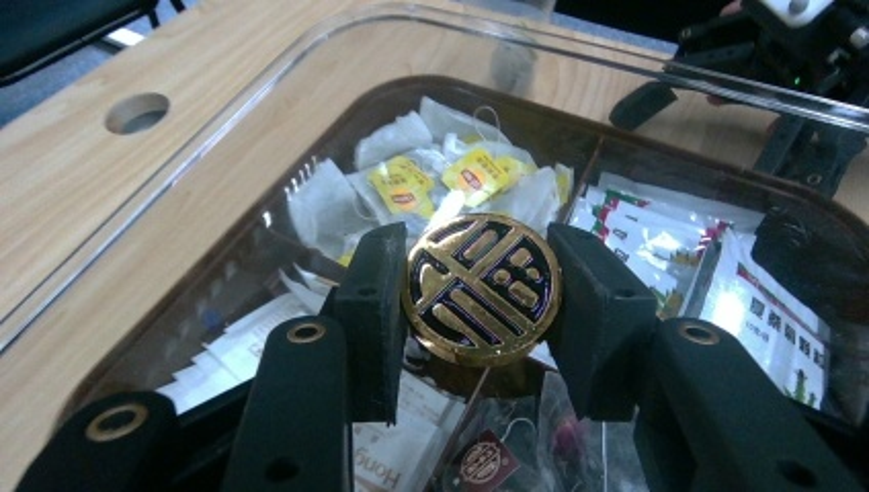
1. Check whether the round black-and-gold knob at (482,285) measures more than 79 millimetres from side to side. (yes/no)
No
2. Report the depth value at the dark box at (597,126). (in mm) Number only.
227
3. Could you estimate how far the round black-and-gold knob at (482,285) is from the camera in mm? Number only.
96
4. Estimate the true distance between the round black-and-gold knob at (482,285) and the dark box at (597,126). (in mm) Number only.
166
